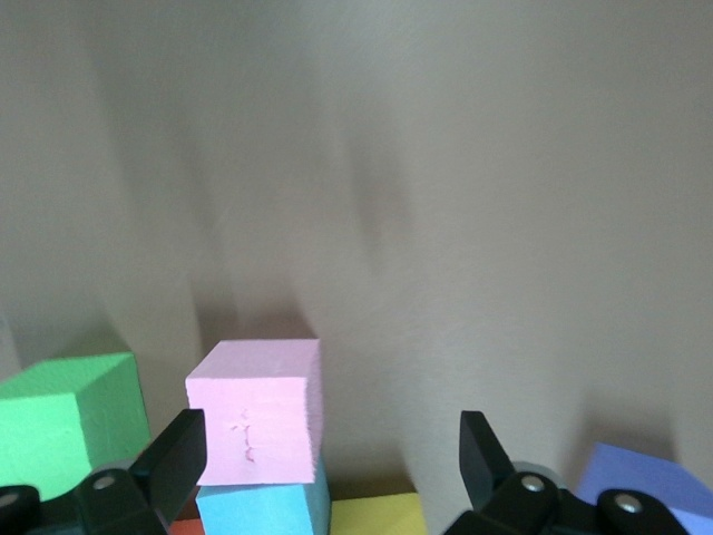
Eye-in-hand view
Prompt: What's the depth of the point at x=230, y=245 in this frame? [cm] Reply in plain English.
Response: Depth: 26 cm.

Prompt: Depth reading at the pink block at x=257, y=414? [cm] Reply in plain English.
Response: It's roughly 22 cm from the lens.

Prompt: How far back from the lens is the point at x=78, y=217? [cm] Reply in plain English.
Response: Roughly 26 cm.

